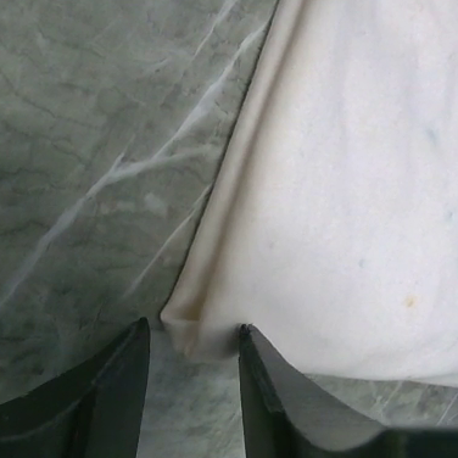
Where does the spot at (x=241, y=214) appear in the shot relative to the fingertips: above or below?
above
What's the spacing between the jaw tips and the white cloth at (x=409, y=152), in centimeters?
11.1
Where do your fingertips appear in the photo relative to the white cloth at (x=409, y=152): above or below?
below
